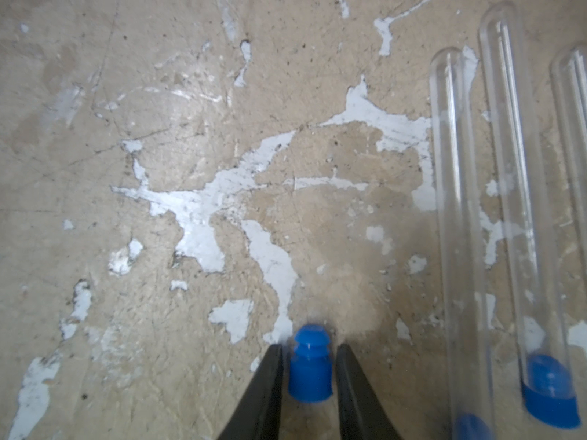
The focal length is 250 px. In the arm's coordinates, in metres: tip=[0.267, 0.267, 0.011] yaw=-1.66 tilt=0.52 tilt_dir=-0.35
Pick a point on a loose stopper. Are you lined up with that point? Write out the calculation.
Loose stopper: pixel (310, 366)
Going straight down, the gripper lands at: (310, 359)
Offset right in the image ≈ -0.001 m
Offset up in the image ≈ 0.002 m
Image right, in the arm's axes = (cos(yaw), sin(yaw)) = (cos(-1.66), sin(-1.66)) = (-0.089, -0.996)
Image up, in the arm's axes = (-sin(yaw), cos(yaw)) = (0.996, -0.089)
Move = offset right * image right + offset up * image up = -0.001 * (-0.089, -0.996) + 0.002 * (0.996, -0.089) = (0.002, 0.001) m
Target = tip + move = (0.267, 0.267) + (0.002, 0.001) = (0.269, 0.268) m
Length of the move = sqrt(0.002^2 + 0.001^2) = 0.002 m
Lined up (within 0.02 m)? 0.002 < 0.02, so yes
